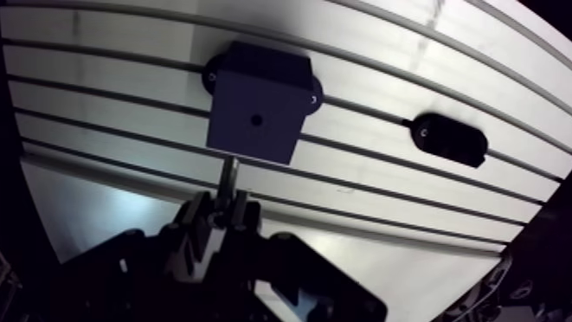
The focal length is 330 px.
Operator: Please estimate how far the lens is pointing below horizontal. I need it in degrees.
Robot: 52°.
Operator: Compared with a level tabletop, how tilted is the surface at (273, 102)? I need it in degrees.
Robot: 2°.
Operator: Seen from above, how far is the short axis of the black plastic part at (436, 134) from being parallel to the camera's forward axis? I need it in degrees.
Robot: 2°.
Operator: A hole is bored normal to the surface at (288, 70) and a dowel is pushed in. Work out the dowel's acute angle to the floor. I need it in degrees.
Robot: 0°.
